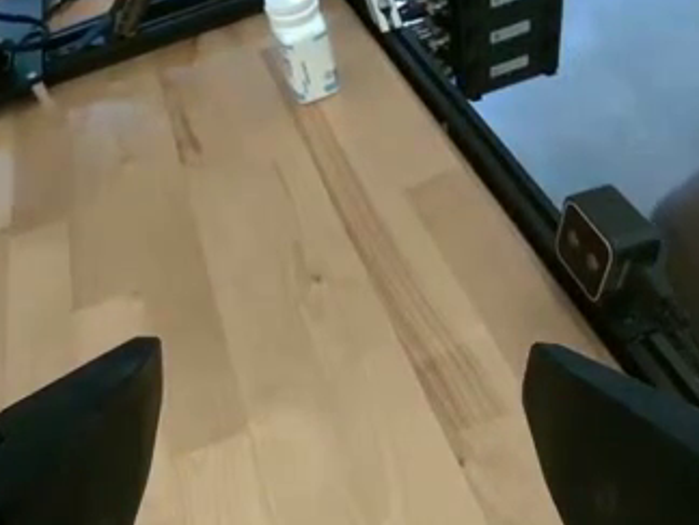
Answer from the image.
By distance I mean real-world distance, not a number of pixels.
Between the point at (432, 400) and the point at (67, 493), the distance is 0.313 m.
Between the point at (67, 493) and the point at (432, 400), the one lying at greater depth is the point at (432, 400).
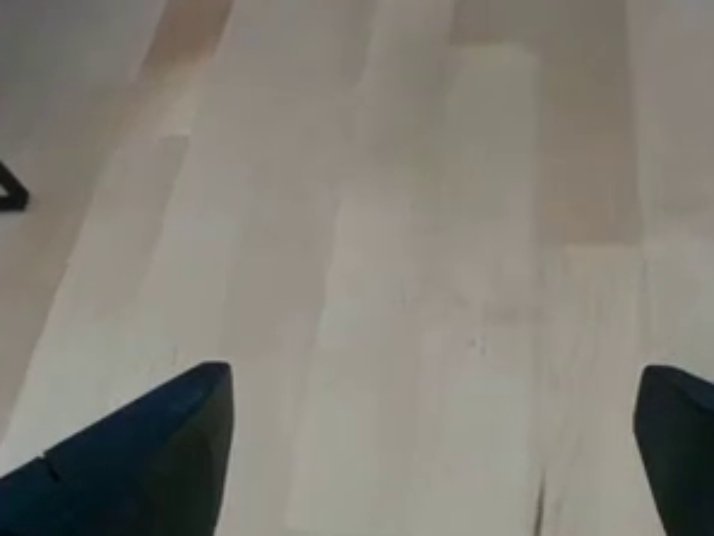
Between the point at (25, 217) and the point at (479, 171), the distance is 0.247 m.
